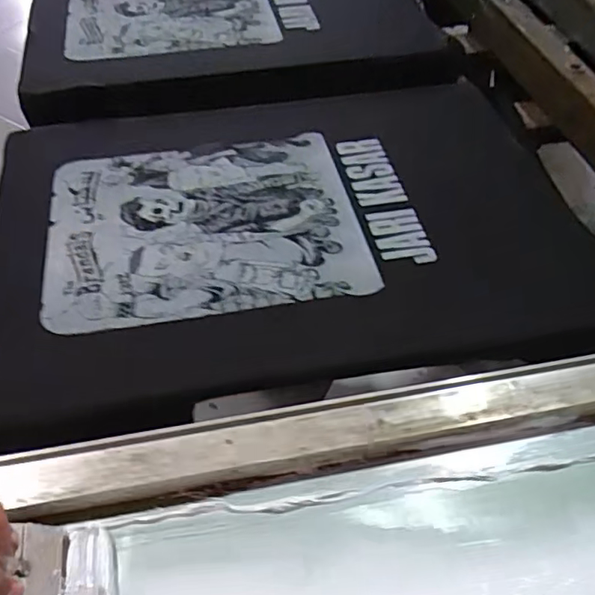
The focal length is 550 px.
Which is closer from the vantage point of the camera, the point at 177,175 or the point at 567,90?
the point at 177,175

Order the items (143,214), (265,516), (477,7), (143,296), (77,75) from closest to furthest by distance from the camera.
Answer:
(265,516)
(143,296)
(143,214)
(77,75)
(477,7)

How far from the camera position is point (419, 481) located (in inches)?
15.87

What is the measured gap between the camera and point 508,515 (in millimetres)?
390

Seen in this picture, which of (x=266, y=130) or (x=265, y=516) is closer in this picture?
(x=265, y=516)

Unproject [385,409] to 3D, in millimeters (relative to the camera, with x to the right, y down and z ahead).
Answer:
(66, 84, 413)

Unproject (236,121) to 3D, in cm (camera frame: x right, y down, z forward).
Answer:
(-7.6, -21.2, 67.1)

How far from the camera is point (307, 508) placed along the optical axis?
1.267 feet

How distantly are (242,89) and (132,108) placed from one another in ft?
0.492

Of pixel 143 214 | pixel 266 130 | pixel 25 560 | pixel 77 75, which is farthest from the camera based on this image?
pixel 77 75

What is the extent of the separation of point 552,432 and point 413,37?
1125 millimetres

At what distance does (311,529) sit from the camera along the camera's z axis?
379 millimetres

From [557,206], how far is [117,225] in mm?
550

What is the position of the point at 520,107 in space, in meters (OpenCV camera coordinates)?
(0.296, -0.253, 0.761)

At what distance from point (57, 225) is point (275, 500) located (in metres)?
0.361

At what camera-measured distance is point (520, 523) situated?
38.6 cm

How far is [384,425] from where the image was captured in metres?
0.404

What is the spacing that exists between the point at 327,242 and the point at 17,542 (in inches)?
14.67

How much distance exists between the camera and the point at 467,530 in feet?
1.256

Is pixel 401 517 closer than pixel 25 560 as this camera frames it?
No

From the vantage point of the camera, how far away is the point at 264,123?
672 millimetres

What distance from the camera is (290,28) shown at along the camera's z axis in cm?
83.7

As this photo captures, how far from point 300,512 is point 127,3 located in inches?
32.47
